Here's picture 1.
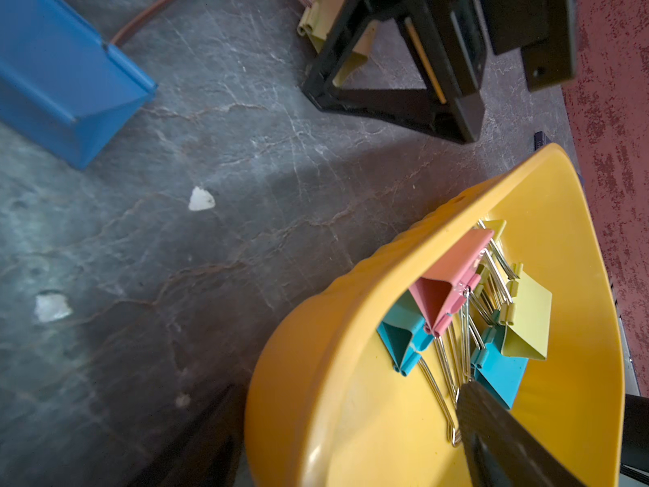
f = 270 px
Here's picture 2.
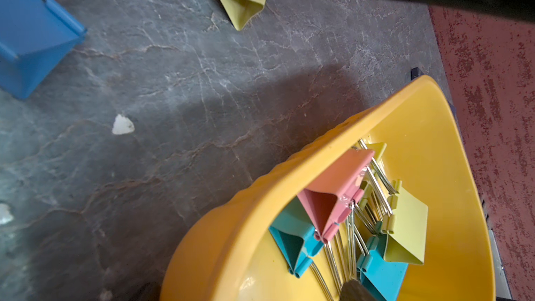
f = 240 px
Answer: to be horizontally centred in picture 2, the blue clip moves left.
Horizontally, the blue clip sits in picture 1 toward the left.
